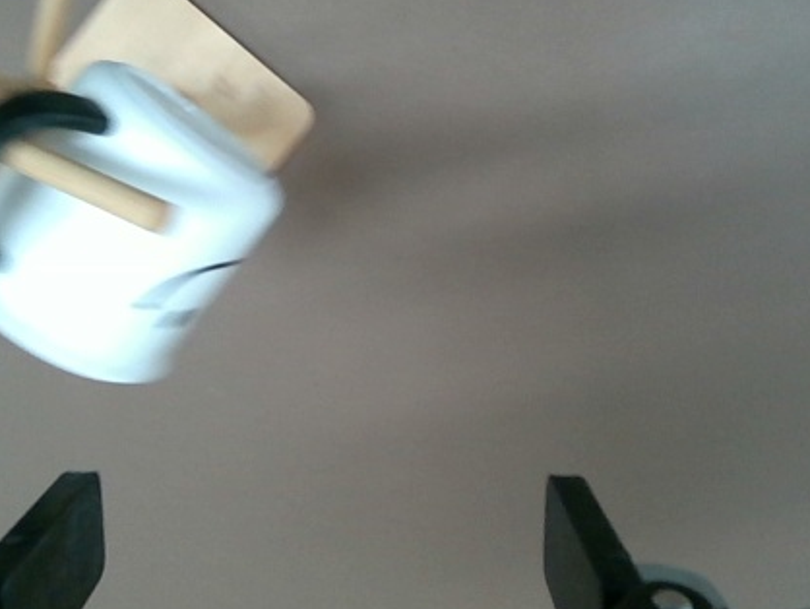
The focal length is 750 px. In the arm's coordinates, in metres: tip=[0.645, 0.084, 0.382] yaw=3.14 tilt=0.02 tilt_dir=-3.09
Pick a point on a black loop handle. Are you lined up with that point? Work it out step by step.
Black loop handle: pixel (31, 111)
Spot straight below the gripper: (351, 270)
Error right in the image ≈ -0.088 m
Error up in the image ≈ 0.095 m
Image right, in the arm's axes = (cos(yaw), sin(yaw)) = (cos(3.14), sin(3.14)) = (-1.000, 0.002)
Image up, in the arm's axes = (-sin(yaw), cos(yaw)) = (-0.002, -1.000)
Move = error right × image right + error up × image up = -0.088 × (-1.000, 0.002) + 0.095 × (-0.002, -1.000) = (0.088, -0.095) m
Target = tip + move = (0.645, 0.084) + (0.088, -0.095) = (0.733, -0.011) m
Distance to move = √(0.088² + (-0.095)²) = 0.129 m
Lined up (within 0.02 m)? 0.129 ≥ 0.02, so no
